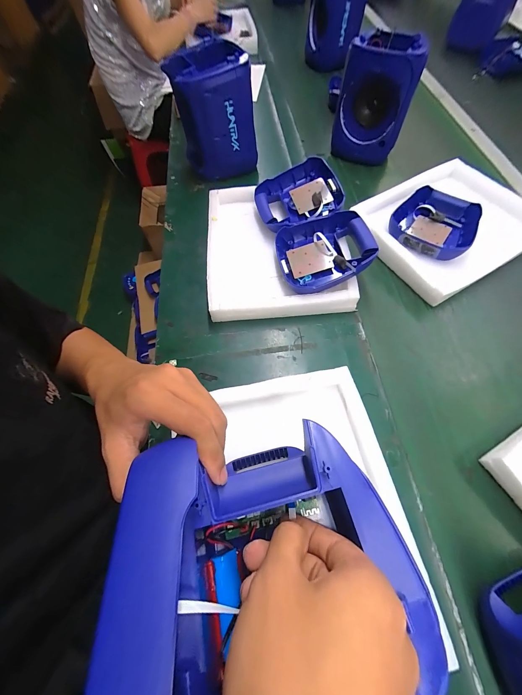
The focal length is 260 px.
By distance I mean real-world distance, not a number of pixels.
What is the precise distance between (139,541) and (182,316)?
425mm

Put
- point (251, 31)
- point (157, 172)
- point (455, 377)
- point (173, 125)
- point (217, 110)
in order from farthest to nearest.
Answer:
point (157, 172) → point (251, 31) → point (173, 125) → point (217, 110) → point (455, 377)

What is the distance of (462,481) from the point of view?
40.4 centimetres

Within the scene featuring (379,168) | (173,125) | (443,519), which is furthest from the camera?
(173,125)

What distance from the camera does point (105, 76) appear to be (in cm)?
116.0

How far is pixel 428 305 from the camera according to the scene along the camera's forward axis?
533 millimetres

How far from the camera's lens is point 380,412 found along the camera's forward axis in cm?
44.0

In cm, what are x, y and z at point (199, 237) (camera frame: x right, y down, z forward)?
(-14.7, -26.4, 62.9)

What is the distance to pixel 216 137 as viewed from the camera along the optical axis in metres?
0.63

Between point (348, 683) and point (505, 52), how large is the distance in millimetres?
1717

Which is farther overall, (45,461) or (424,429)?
(424,429)

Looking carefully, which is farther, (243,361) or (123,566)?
(243,361)

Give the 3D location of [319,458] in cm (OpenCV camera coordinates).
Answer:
(4.4, 8.4, 19.9)

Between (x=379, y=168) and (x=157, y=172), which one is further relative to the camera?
(x=157, y=172)

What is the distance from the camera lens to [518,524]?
382 millimetres

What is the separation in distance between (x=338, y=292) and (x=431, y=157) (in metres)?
0.60

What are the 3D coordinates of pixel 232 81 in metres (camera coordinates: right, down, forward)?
(-0.061, -0.572, 0.562)

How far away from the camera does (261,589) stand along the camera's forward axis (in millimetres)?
130

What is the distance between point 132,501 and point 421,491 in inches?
16.23

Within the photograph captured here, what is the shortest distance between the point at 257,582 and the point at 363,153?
0.98 metres

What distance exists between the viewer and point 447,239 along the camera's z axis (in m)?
0.59

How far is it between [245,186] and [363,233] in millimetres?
316

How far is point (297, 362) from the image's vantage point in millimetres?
481
